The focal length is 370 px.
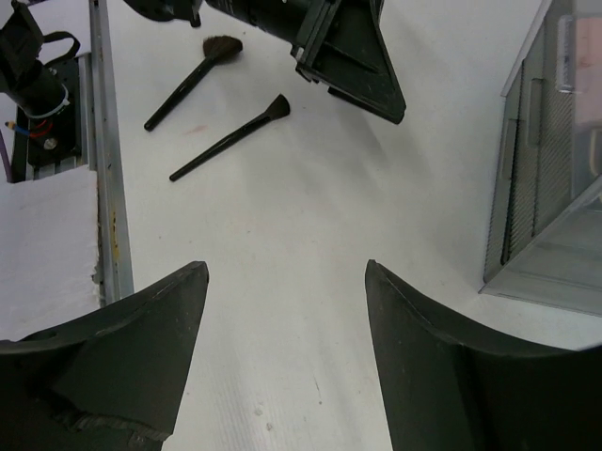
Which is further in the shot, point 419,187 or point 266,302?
point 419,187

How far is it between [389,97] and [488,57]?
27.1cm

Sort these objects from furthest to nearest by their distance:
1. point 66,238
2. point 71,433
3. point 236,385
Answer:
point 66,238 → point 236,385 → point 71,433

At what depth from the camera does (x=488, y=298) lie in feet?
1.103

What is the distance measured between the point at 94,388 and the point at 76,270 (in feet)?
1.315

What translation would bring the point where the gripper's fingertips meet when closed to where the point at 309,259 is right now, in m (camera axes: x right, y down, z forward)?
(0.015, 0.013, 0.228)

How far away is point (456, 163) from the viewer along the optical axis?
0.402m

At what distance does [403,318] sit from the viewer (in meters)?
0.099

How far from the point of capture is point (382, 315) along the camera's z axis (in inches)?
4.84

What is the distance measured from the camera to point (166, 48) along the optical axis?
0.562 meters

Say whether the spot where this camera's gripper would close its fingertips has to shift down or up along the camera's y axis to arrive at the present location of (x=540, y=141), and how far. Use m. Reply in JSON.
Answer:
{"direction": "up", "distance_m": 0.082}

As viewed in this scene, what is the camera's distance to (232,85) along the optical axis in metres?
0.505

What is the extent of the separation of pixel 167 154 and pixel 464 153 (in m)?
0.356

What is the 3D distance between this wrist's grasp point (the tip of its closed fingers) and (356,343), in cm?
21.2

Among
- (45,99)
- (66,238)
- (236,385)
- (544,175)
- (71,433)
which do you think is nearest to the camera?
(71,433)

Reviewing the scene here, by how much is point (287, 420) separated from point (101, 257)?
275 millimetres

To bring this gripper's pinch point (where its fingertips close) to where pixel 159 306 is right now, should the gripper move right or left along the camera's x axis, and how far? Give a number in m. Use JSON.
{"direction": "left", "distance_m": 0.033}

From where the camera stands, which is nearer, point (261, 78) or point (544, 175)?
point (544, 175)

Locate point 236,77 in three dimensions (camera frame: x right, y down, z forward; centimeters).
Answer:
(-9.0, -21.4, 51.1)

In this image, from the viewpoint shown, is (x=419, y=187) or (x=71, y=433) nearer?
(x=71, y=433)

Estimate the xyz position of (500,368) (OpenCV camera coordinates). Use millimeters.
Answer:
(28, 20, 52)

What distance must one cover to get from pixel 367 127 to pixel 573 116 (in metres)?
0.237

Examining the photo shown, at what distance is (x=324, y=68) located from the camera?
0.287 meters

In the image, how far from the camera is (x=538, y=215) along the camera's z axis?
0.812 ft

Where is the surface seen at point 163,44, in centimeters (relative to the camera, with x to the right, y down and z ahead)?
(-21.5, -29.1, 56.8)

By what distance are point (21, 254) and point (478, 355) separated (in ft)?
1.689

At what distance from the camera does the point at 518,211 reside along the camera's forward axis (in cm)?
29.0
